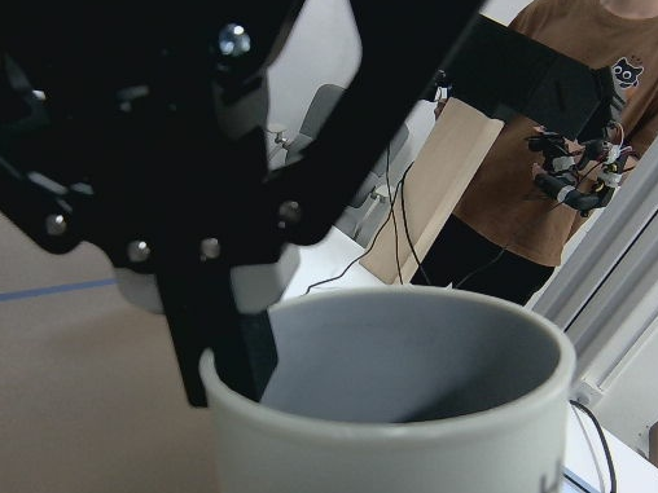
What is the range offset of the surface at (526,47) behind the surface at (38,140) (inches)? Answer: about 37.4 inches
Give me the range from the camera to the surface at (406,5). Give it in inches. Answer: about 4.0 inches
What is the Euclidean distance between the surface at (38,140) and the surface at (406,5) (inches)? Answer: about 3.3 inches
distance from the surface at (214,431) to the surface at (526,47) (inches)? Answer: about 43.1 inches
Compute the depth of the surface at (482,271) in camera coordinates. Give it in inches. Answer: about 61.1 inches
which is nearer, the surface at (646,74) or the surface at (214,431) Answer: the surface at (214,431)
Determine the distance from the surface at (646,74) to the surface at (299,467). Give it in inches. Answer: about 60.9 inches
